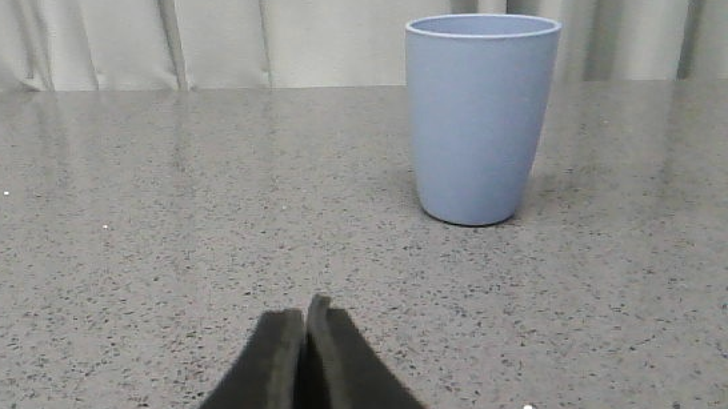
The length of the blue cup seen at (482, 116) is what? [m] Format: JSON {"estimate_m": 0.122}
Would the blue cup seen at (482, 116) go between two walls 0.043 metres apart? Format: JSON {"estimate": false}
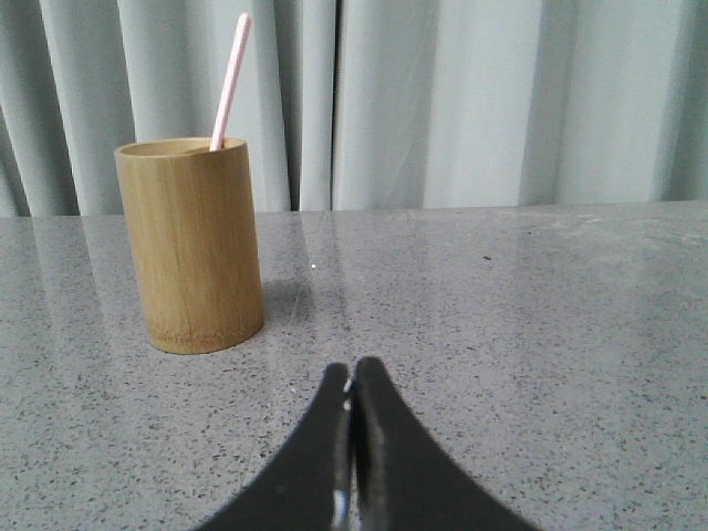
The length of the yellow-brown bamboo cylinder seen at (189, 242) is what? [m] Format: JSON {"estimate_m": 0.148}
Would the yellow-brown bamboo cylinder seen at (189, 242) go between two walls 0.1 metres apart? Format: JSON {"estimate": true}
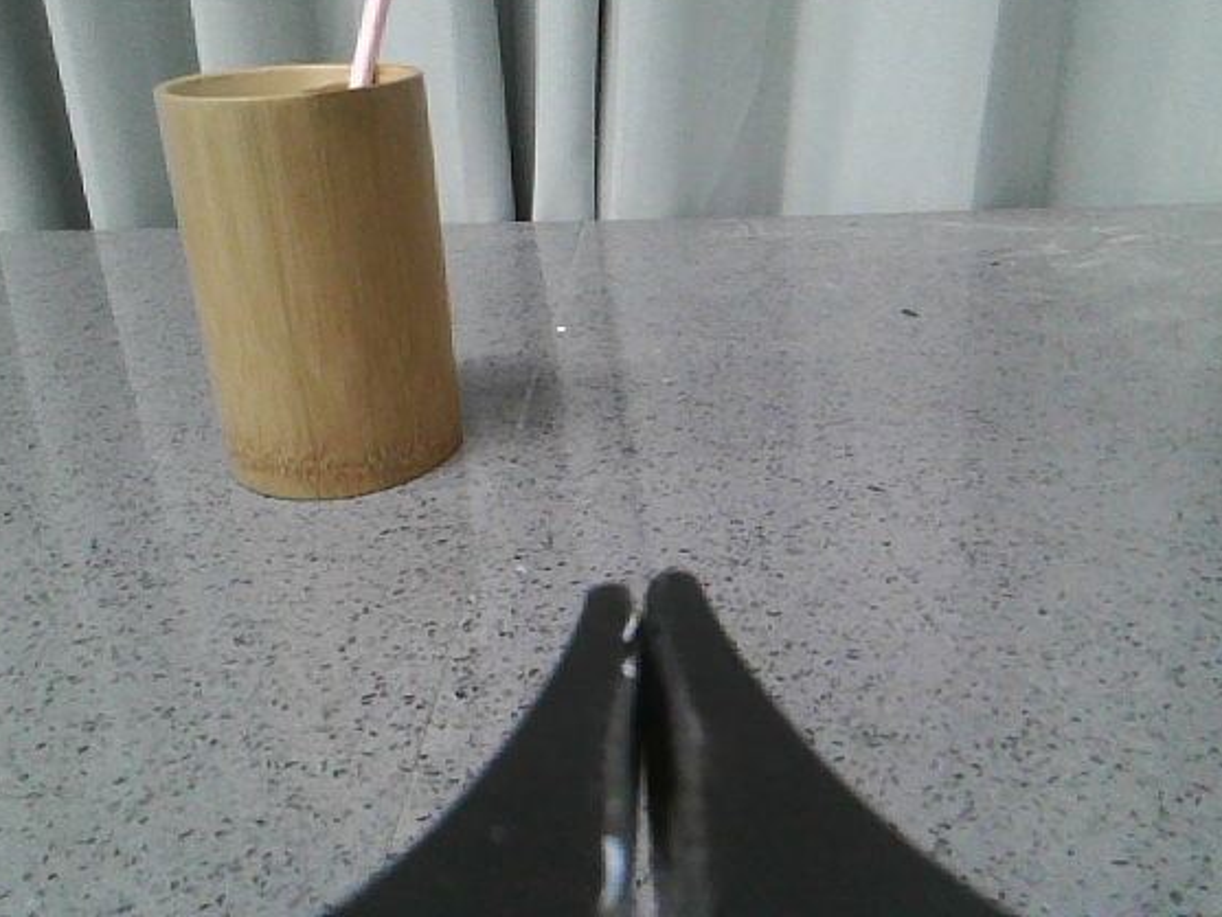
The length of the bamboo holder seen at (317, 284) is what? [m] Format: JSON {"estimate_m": 0.148}
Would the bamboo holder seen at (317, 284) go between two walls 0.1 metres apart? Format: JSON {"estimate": true}
